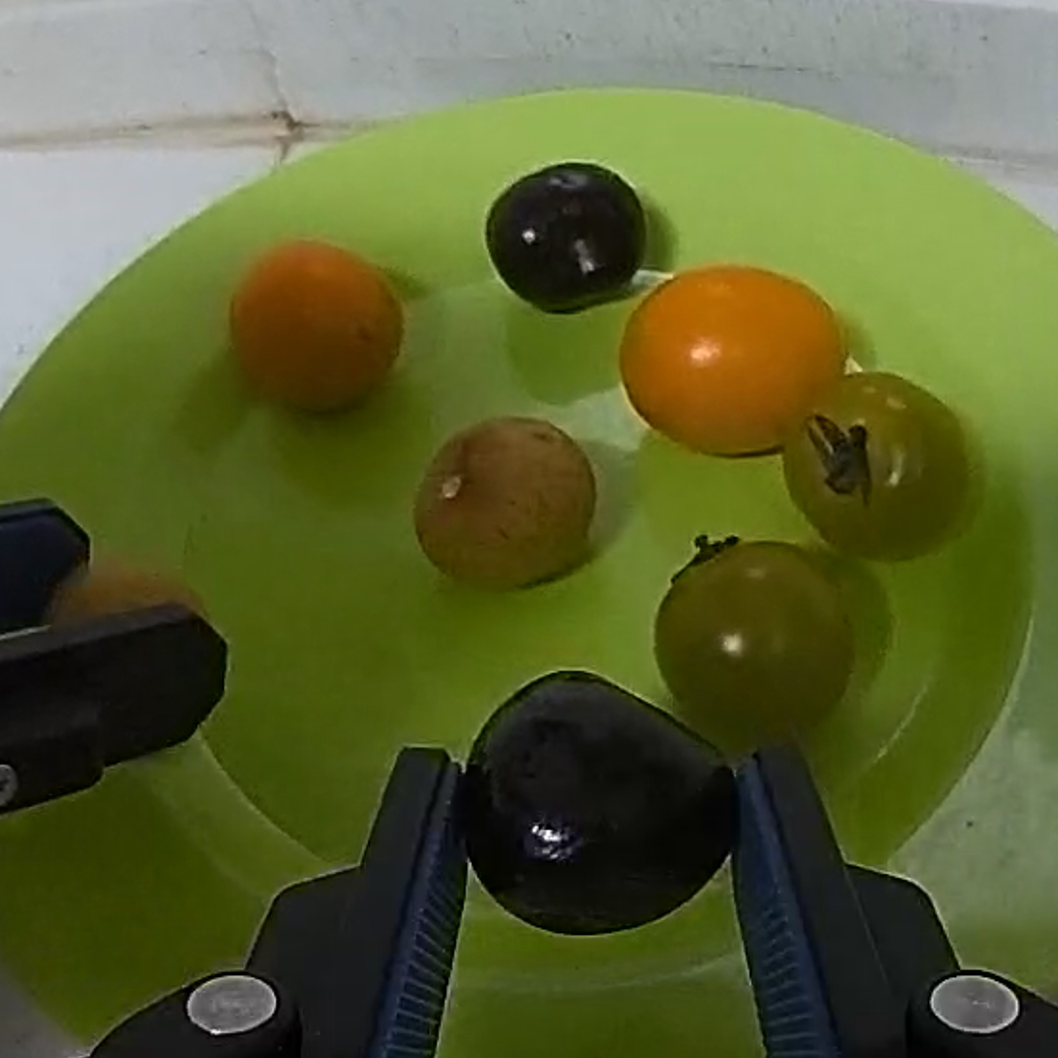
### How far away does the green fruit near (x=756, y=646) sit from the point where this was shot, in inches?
The camera is 6 in from the green fruit near (x=756, y=646).

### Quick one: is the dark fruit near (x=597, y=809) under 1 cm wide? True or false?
false

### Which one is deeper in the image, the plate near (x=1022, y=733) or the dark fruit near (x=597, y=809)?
The plate.

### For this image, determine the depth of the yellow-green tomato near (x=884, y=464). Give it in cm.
Maybe 17 cm.

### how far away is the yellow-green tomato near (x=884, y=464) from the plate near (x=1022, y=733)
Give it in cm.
roughly 4 cm

